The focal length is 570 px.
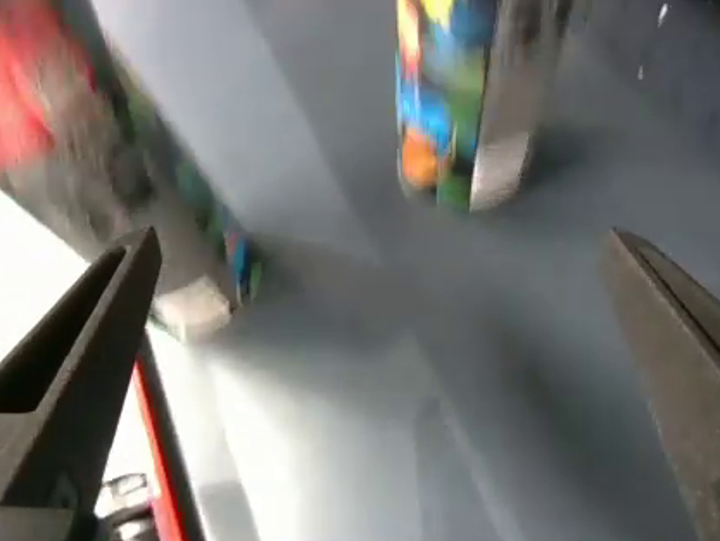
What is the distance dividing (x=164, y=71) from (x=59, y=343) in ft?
1.022

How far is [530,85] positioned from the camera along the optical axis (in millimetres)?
212

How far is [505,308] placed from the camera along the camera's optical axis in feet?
0.868

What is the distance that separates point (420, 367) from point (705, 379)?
171 mm

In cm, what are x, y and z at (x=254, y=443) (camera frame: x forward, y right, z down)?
(24.7, -4.7, 7.6)

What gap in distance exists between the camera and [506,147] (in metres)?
0.243

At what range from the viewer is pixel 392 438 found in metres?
0.243

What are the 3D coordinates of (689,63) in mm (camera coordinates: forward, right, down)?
(276, 157, -99)

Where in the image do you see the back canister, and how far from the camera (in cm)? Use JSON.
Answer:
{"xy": [472, 76], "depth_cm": 20.3}

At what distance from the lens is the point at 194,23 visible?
0.373m

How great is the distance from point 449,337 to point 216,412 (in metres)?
0.111

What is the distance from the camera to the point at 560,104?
1.023 ft

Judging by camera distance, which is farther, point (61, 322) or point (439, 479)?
point (439, 479)

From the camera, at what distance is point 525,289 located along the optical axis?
0.267 meters

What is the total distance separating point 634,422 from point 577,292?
0.197 ft

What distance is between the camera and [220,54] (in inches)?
14.07

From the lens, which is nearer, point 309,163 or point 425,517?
point 425,517

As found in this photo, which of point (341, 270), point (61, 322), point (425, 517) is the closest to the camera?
point (61, 322)
